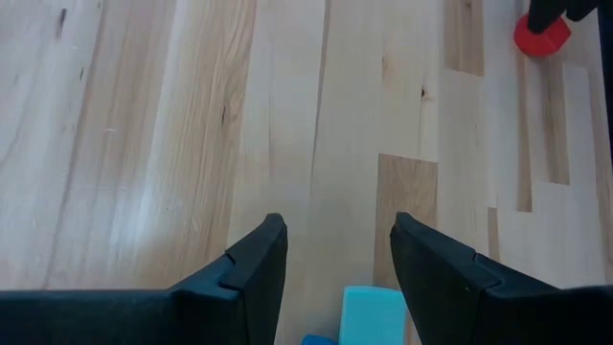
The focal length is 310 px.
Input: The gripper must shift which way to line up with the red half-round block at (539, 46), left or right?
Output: Right!
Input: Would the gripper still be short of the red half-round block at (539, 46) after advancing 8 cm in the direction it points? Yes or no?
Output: Yes
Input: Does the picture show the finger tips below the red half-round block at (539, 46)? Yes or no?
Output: Yes
